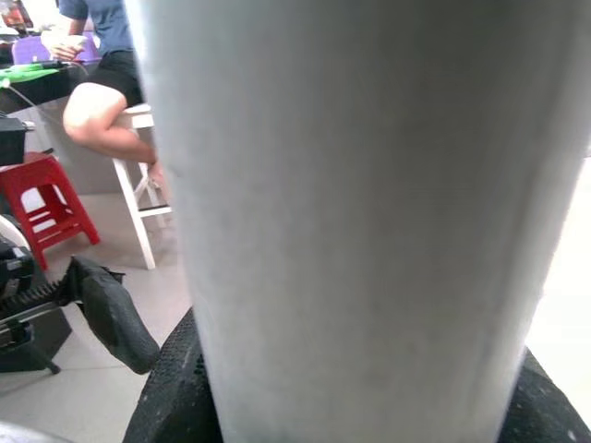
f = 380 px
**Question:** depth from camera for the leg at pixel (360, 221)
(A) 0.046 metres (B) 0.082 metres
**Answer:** A

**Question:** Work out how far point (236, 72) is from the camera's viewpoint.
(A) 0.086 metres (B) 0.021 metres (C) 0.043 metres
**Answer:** C

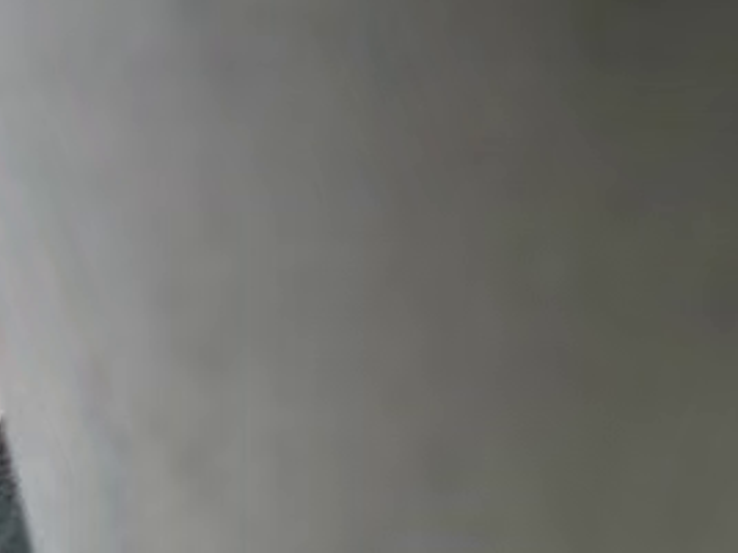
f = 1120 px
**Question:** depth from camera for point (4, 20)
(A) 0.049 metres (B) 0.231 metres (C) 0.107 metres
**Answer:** A

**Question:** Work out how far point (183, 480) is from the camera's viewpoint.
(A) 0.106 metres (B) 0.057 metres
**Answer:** B

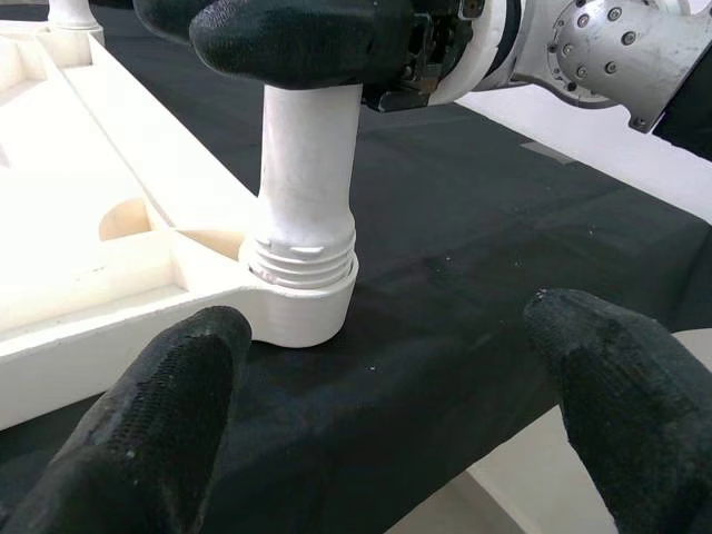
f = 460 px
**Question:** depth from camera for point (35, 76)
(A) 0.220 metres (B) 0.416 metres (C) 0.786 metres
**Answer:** B

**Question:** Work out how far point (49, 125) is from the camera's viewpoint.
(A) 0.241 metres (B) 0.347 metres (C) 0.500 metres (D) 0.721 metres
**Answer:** B

